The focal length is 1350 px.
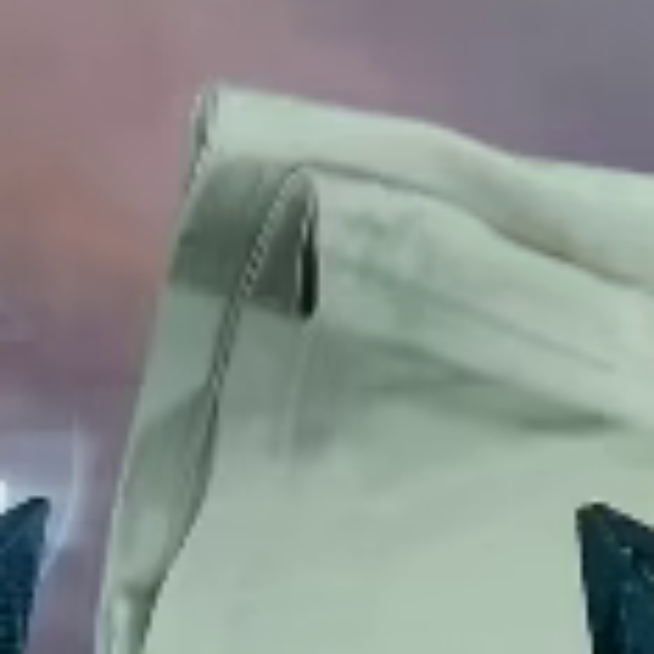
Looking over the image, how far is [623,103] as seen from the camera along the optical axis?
370mm

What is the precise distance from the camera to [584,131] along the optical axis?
0.367m

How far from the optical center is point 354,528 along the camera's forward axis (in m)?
0.355

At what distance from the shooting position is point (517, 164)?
359 millimetres

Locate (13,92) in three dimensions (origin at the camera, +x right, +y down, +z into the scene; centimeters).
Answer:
(-7.6, -5.7, 32.3)

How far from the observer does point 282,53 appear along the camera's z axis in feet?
1.119

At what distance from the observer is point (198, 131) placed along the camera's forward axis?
0.337 metres

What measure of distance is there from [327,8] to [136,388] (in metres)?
0.109

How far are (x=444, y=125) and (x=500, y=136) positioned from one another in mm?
16

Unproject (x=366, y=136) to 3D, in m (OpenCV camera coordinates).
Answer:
(0.010, -0.049, 0.348)

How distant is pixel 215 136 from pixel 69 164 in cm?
3.7

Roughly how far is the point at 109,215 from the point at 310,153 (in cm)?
5.4

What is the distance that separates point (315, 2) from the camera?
34.2 centimetres

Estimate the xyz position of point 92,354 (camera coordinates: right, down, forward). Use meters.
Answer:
(-0.059, 0.007, 0.335)

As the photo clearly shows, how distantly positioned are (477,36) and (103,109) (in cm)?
10.1

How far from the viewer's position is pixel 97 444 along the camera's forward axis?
337 mm

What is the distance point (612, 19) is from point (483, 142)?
50mm

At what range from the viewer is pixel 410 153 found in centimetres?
35.1
